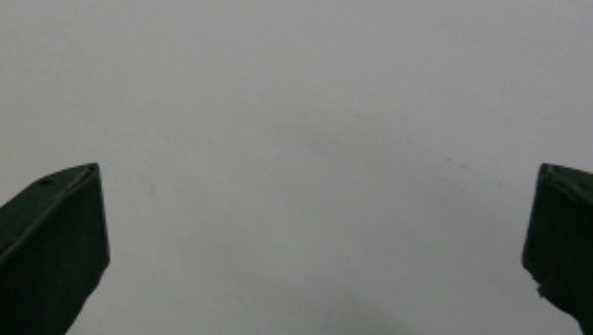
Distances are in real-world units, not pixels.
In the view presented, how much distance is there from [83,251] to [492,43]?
21.6 cm

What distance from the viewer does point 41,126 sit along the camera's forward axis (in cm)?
18.9

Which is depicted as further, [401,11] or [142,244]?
[401,11]

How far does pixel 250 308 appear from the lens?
14.2 cm

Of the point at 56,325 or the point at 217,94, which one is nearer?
the point at 56,325

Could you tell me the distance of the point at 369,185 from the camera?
17.4cm

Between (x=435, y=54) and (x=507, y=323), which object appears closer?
(x=507, y=323)

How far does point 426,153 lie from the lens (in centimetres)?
18.4

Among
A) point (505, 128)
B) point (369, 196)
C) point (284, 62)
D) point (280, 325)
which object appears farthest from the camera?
point (284, 62)

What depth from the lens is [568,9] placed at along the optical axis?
0.249m

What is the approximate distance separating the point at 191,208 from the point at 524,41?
18.2cm

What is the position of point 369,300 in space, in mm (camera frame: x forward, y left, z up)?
(145, -22, -41)

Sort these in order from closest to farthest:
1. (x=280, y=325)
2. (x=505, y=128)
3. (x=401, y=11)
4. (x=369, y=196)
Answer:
(x=280, y=325), (x=369, y=196), (x=505, y=128), (x=401, y=11)

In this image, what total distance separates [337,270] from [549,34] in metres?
0.173

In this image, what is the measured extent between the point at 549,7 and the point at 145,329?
0.253 metres

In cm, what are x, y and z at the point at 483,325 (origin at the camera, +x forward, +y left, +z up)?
(14.1, -5.6, -4.7)

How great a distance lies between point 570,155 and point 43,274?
0.187m

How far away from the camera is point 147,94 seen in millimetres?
203

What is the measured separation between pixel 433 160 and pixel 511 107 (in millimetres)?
50

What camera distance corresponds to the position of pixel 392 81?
21.1cm

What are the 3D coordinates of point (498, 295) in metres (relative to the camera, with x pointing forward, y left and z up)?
(0.148, -0.063, -0.040)

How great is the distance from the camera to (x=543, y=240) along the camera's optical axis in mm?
89

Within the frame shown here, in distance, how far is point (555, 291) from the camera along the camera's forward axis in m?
0.088
